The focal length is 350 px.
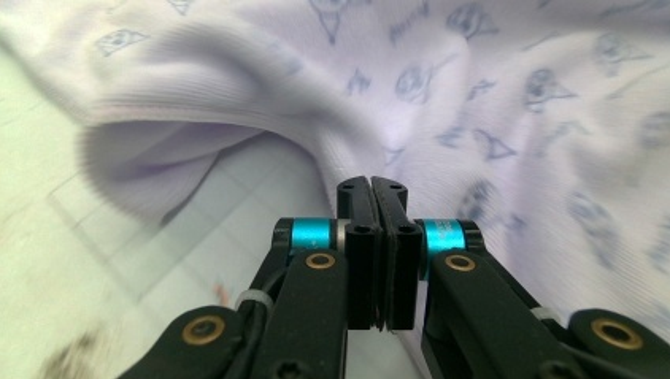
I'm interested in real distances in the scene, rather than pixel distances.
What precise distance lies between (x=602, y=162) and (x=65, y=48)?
0.289 metres

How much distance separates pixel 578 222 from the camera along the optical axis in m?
0.139

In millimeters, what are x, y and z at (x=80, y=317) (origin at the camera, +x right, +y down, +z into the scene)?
(-95, 48, 127)

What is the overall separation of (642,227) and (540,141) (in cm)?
5.1

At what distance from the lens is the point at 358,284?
0.082m

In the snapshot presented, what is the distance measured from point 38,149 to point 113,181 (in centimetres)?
9.2

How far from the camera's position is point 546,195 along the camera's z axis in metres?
0.144

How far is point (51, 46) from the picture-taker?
20.3 centimetres

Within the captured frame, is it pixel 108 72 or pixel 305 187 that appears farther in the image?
pixel 108 72

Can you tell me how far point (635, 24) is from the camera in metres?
0.185

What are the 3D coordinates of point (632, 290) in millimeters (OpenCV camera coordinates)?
(110, 38, 126)

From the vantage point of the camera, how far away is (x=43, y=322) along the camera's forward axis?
12.7 cm

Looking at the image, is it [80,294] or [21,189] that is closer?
[80,294]

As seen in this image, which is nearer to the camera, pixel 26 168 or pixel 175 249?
pixel 175 249

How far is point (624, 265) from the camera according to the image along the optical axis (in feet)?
0.430

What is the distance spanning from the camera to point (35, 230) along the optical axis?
14.5cm

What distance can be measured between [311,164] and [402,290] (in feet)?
0.289

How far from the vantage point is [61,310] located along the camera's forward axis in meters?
0.129

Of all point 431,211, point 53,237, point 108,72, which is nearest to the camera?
point 431,211

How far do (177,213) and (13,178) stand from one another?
0.083 meters

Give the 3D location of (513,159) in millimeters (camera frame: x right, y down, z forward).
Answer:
(73, -12, 139)

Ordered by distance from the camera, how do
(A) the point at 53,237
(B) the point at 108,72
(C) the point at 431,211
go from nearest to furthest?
1. (C) the point at 431,211
2. (A) the point at 53,237
3. (B) the point at 108,72

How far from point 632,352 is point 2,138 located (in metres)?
0.247
